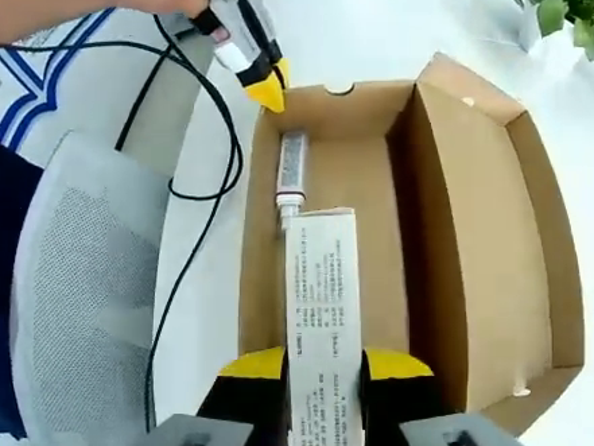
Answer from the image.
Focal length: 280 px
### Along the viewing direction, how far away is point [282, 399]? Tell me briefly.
From where the picture was taken, point [282, 399] is about 7.5 cm away.

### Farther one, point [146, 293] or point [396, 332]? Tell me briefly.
Checking point [146, 293] against point [396, 332], the farther from the camera turns out to be point [146, 293].

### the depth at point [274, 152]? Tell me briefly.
From the viewpoint of this photo, point [274, 152] is 28.7 cm away.

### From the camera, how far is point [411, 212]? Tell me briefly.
Seen from the camera, point [411, 212] lies at a depth of 27.2 cm.

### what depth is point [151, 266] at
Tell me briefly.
From the viewpoint of this photo, point [151, 266] is 34.2 cm away.

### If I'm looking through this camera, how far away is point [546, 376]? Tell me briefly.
From the lens, point [546, 376] is about 14.9 cm away.

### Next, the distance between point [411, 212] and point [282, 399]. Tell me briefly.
A straight line from point [411, 212] to point [282, 399] would be 24.0 cm long.

